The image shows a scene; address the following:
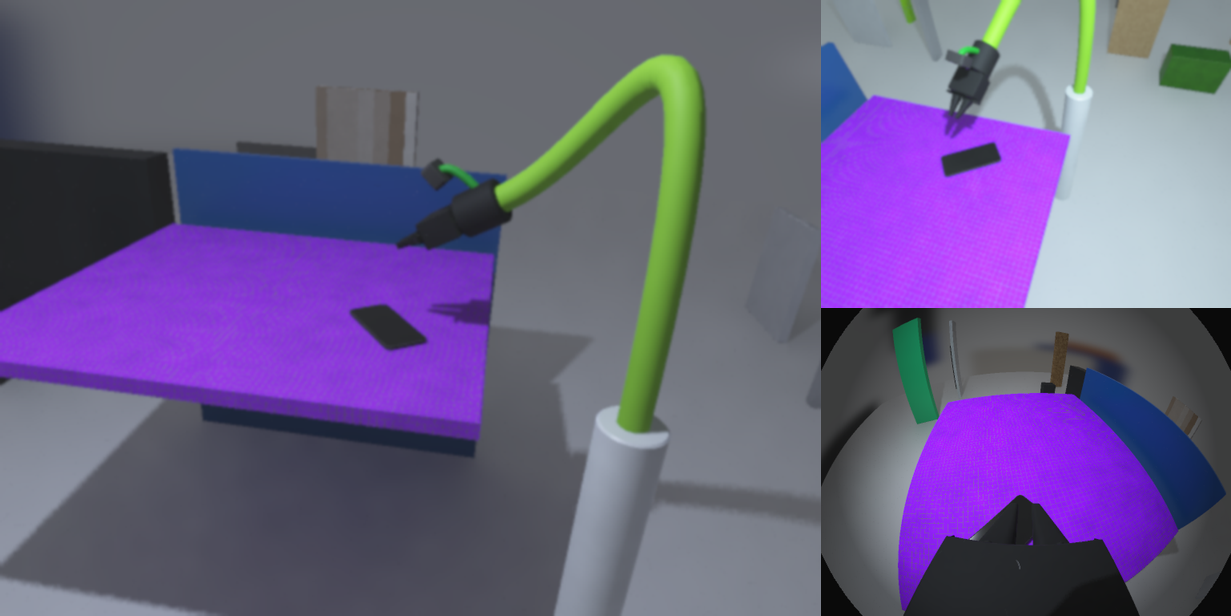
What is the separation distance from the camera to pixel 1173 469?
26.4 cm

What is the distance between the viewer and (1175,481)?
255 millimetres

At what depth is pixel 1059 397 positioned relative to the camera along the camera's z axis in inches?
25.80

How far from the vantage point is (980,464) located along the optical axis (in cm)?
33.2

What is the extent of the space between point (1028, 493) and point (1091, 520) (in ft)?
0.475

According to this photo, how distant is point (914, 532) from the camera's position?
0.198 meters

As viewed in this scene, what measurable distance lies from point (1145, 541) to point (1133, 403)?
0.470 m

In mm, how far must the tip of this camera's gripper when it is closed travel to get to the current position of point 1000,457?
247

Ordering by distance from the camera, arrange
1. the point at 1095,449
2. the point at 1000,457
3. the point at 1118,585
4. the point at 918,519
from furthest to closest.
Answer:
the point at 1095,449
the point at 1000,457
the point at 918,519
the point at 1118,585

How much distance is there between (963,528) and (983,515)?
0.048m

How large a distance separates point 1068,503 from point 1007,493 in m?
0.128

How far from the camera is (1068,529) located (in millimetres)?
234

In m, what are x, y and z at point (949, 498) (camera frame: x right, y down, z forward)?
(-0.165, 0.078, 0.262)

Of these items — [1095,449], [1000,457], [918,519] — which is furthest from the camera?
[1095,449]

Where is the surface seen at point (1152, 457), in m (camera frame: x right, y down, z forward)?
(0.446, -0.016, 0.351)

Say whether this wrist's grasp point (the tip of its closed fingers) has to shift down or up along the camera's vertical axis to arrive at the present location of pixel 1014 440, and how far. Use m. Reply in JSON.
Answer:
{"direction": "up", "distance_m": 0.101}

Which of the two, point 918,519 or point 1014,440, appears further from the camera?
point 1014,440

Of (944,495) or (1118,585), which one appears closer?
(1118,585)

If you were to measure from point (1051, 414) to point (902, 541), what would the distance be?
608mm

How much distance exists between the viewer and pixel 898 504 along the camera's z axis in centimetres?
81.1

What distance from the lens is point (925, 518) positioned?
0.223 m

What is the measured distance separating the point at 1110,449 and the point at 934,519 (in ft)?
1.709

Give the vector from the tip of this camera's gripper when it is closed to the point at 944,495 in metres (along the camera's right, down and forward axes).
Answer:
(-0.179, 0.034, 0.150)

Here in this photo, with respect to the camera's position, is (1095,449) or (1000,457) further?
(1095,449)

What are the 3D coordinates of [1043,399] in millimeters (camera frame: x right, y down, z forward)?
(82, -295, 615)

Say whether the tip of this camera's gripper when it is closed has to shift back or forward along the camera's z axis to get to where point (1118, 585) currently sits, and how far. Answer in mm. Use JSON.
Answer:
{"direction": "back", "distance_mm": 89}

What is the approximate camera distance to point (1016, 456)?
0.354 metres
